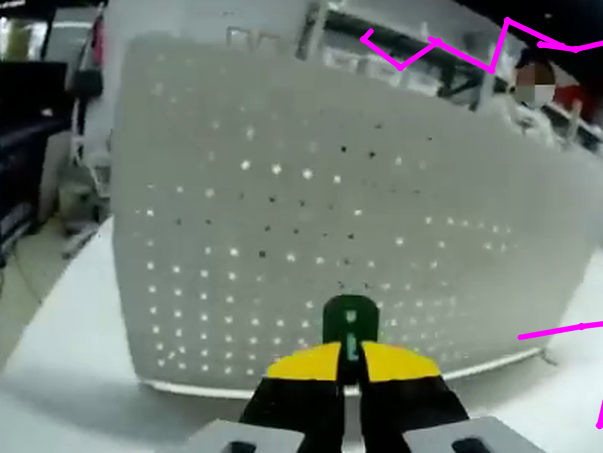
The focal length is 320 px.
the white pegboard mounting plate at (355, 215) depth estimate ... 0.29 m.
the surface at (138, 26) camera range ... 1.96 m.
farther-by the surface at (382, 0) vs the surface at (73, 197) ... 0.77 m.
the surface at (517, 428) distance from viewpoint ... 0.32 m.
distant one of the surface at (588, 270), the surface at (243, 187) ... The surface at (588, 270).
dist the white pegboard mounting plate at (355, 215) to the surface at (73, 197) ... 1.89 m.
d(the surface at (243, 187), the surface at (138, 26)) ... 2.61 m.
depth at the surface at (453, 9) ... 2.43 m.
